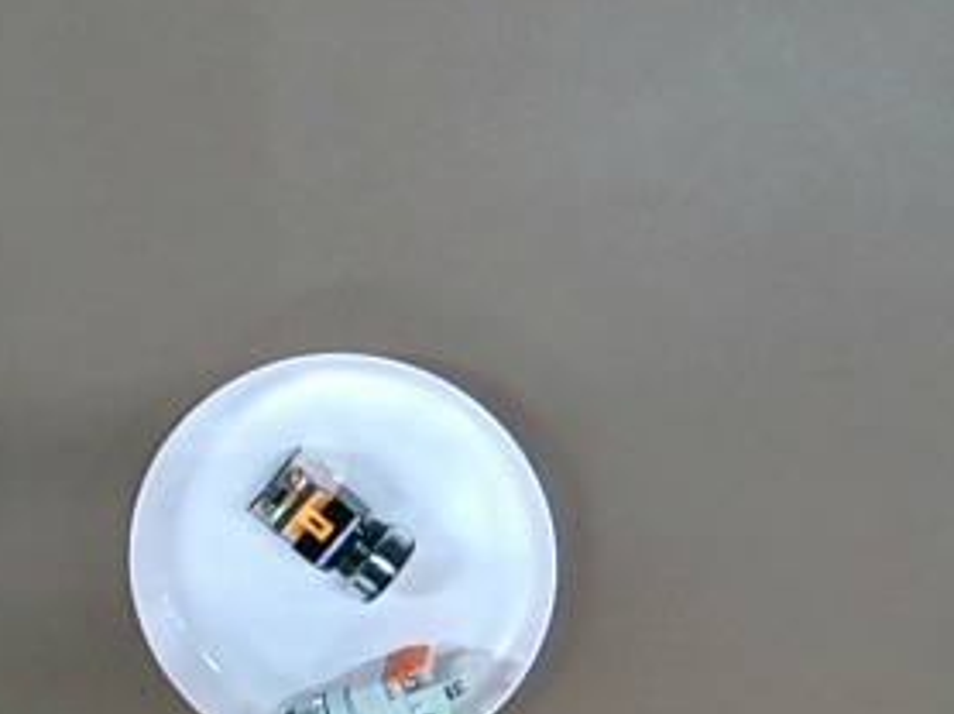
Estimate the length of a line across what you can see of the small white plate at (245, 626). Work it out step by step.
Actual size ~ 18.2 cm
Edges: (132, 561), (554, 561)
Size in pixels = 554 - 132 = 422 px
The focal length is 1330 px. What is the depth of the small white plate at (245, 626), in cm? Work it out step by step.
Depth = focal length * actual size / size in pixels = 1330 * 18.2 / 422 = 57.4 cm
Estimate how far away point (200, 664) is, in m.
0.584
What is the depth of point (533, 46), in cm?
55.5
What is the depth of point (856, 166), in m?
0.563
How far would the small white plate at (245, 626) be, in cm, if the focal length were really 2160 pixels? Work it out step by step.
Depth = focal length * actual size / size in pixels = 2160 * 18.2 / 422 = 93.2 cm
